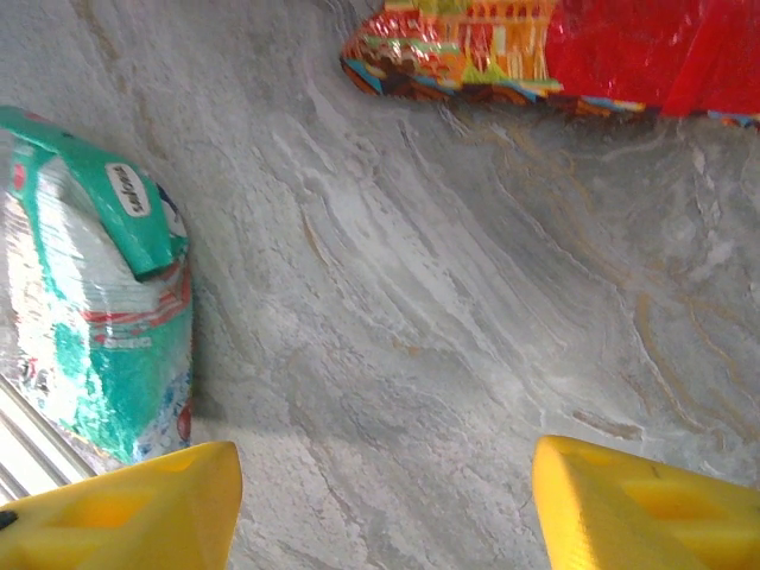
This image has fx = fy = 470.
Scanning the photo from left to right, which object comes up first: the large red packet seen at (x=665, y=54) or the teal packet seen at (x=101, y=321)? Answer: The teal packet.
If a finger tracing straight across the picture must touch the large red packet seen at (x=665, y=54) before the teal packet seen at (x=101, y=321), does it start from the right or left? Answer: Right.
